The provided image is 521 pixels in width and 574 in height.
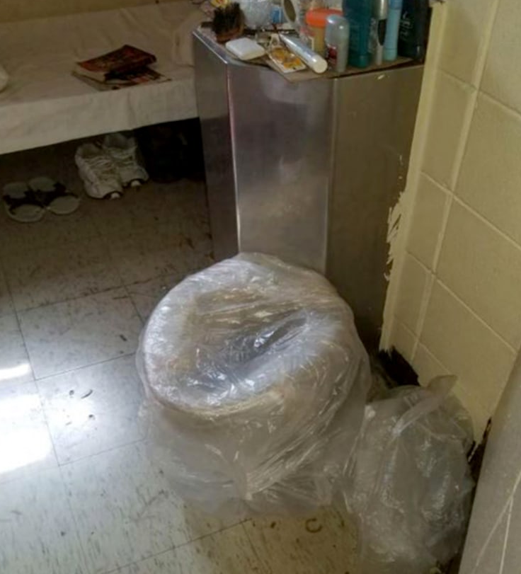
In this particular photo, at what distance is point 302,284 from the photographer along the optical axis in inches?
54.1

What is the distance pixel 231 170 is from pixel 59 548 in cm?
86

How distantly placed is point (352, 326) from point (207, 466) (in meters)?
0.40

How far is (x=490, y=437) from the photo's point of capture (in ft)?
3.34

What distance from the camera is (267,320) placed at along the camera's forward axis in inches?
54.5

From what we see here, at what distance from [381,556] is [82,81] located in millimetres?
1649

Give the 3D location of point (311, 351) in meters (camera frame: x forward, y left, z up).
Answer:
(1.22, -0.10, -0.12)

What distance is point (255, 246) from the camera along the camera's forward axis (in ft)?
4.75

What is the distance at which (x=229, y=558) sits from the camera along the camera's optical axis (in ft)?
4.29

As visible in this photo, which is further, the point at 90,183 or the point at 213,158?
the point at 90,183

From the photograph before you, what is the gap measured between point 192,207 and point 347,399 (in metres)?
1.18

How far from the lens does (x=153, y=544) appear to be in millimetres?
1328

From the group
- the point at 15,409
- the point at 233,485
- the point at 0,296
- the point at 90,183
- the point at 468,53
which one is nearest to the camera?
the point at 468,53

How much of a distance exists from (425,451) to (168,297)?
607 mm

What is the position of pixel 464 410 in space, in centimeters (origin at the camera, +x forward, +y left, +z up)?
(137, -43, -26)

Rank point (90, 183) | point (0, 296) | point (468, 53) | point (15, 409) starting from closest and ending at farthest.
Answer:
1. point (468, 53)
2. point (15, 409)
3. point (0, 296)
4. point (90, 183)

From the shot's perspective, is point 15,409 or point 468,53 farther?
point 15,409

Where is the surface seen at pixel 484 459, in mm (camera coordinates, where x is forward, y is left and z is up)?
(1015, -353, -272)

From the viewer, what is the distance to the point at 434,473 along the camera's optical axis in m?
1.25

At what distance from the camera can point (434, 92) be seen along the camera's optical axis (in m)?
1.22

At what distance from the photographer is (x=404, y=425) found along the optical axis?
128cm

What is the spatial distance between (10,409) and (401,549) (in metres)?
0.98
